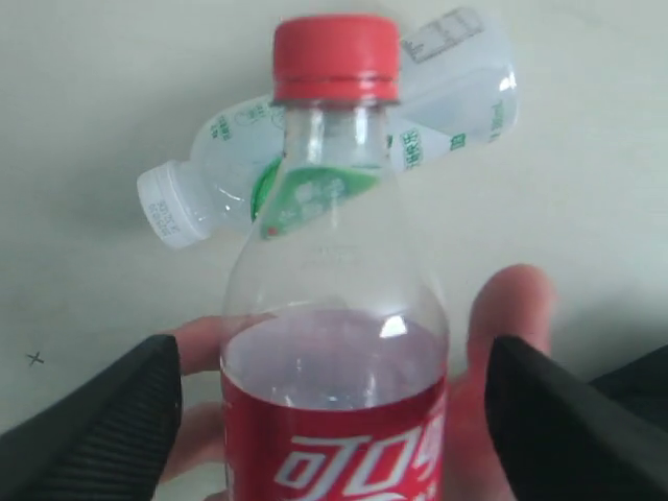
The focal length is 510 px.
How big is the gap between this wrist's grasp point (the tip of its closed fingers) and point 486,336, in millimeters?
36

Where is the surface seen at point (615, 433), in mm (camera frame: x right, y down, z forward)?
(42, 30, 77)

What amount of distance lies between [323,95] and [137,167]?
206mm

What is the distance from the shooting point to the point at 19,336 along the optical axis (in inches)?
11.32

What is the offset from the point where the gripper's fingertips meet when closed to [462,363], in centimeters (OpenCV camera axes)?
(7.2, 4.2, 17.0)

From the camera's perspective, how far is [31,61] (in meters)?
0.28

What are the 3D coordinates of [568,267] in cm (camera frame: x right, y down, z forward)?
(13.2, 2.1, 28.9)

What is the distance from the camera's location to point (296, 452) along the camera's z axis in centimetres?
10.0

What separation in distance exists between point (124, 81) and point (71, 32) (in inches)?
1.48

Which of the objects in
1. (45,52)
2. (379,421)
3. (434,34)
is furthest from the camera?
(45,52)

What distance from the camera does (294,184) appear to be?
116 millimetres

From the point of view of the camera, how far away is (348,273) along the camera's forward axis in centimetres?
11.0

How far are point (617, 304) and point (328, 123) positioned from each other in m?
0.25

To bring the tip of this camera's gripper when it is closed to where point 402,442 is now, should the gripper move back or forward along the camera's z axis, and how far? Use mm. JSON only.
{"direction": "back", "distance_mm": 18}

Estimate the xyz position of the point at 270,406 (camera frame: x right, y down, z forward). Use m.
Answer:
(-0.012, 0.035, 0.103)

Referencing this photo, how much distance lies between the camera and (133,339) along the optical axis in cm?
28.8

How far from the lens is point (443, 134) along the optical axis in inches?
8.98

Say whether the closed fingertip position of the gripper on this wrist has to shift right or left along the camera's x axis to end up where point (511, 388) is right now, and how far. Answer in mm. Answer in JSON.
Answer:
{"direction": "right", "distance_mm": 32}

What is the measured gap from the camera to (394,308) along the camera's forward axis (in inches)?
4.33

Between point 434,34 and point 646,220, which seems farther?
point 646,220

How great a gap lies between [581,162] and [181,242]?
0.712ft

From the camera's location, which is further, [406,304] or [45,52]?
[45,52]

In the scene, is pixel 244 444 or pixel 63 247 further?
pixel 63 247

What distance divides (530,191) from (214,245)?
0.583 ft

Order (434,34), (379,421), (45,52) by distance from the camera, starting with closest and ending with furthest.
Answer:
(379,421) < (434,34) < (45,52)

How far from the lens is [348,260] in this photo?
0.11 metres
